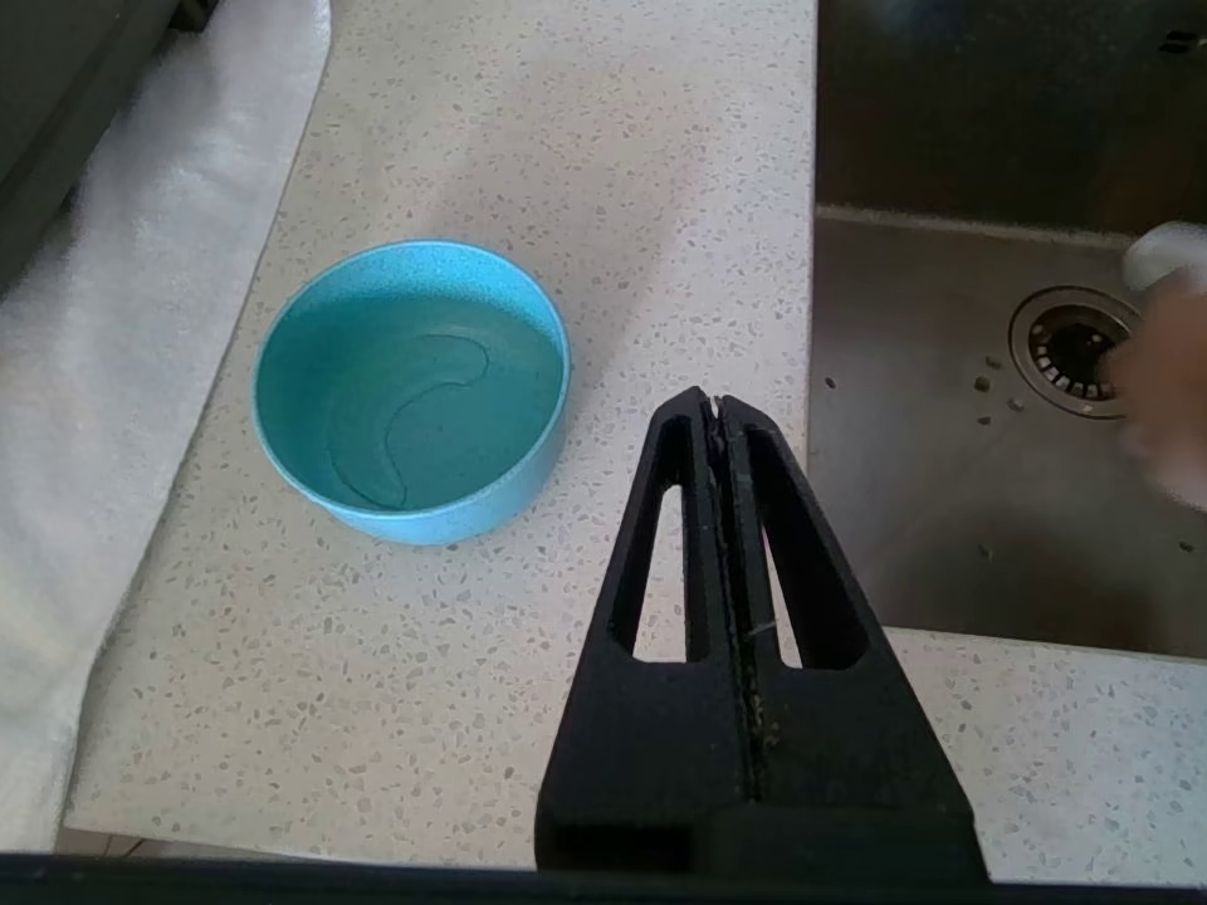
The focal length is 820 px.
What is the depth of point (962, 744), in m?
0.295
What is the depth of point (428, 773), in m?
0.285
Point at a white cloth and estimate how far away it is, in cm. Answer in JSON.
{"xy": [10, 444], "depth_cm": 32.9}
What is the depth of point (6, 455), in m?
0.327
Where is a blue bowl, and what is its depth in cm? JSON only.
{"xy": [413, 366], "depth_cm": 33.8}
